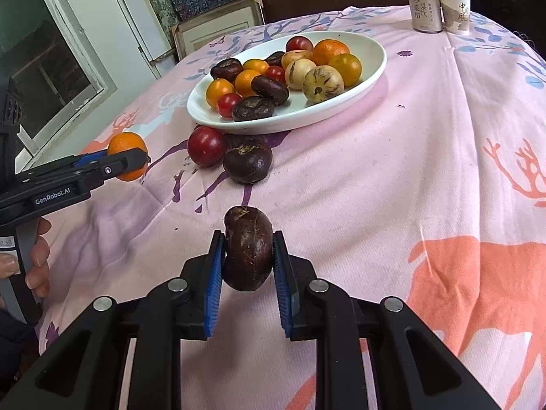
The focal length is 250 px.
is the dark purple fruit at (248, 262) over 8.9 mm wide yes
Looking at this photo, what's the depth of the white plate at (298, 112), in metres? 0.194 m
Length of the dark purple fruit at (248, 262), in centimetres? 4.0 cm
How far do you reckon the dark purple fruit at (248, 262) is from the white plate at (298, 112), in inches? 5.3 in
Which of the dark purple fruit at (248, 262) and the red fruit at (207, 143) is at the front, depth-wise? the dark purple fruit
